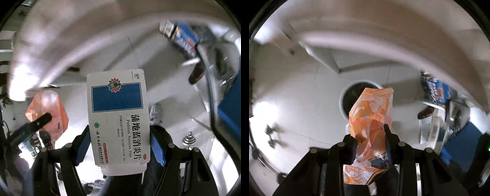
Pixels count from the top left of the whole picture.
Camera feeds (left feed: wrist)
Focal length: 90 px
Q: From where this photo was taken, how far away is the white medicine box at (118, 114)? Give it in inches.
A: Approximately 4.0 inches
Q: Looking at the picture, what's the actual width of the white medicine box at (118, 114)? Give it in inches.
A: Approximately 2.7 inches
